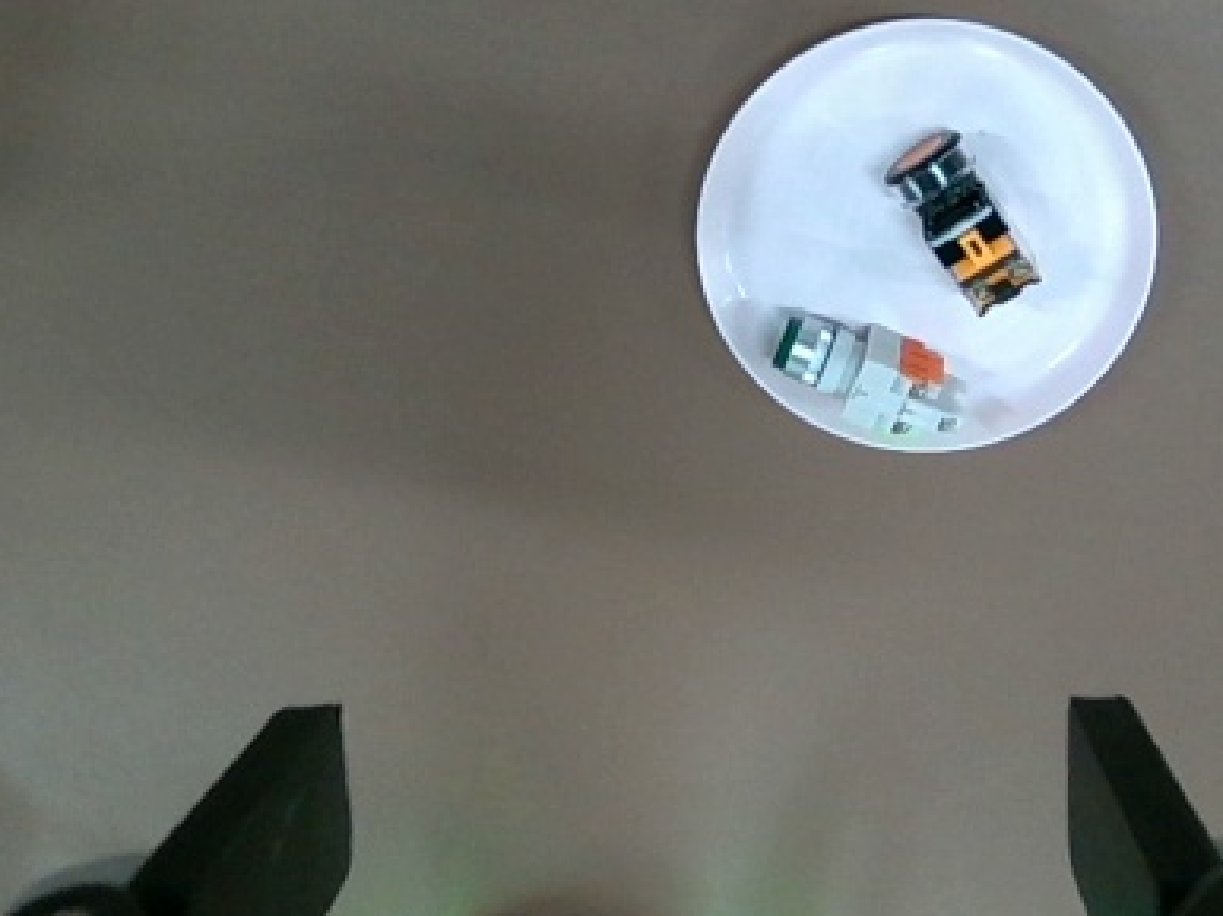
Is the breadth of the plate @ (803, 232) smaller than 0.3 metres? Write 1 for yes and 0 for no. 1
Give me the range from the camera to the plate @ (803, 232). The camera is 51.1 centimetres from the plate @ (803, 232).
